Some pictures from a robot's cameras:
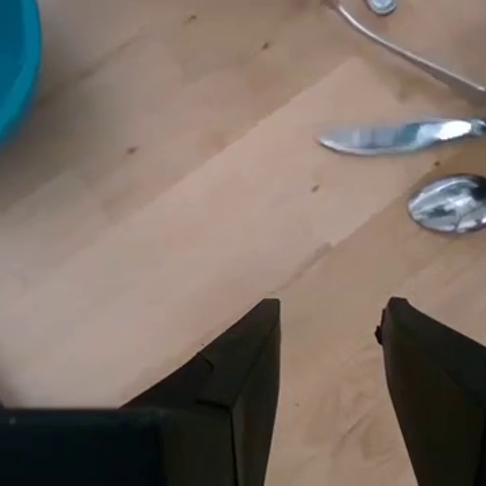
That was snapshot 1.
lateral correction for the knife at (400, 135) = Right.
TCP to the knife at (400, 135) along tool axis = 205 mm.
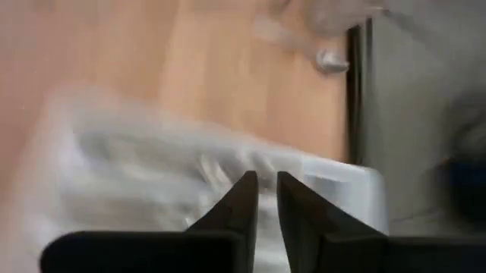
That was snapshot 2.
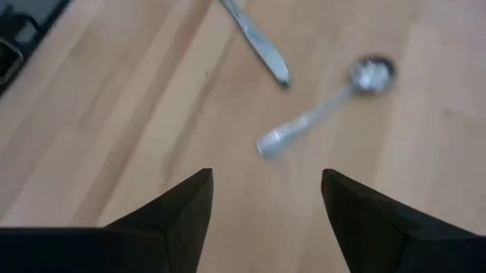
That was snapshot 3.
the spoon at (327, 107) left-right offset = Right: 77 mm.
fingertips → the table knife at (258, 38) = 234 mm.
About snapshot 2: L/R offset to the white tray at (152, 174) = Left: 103 mm.
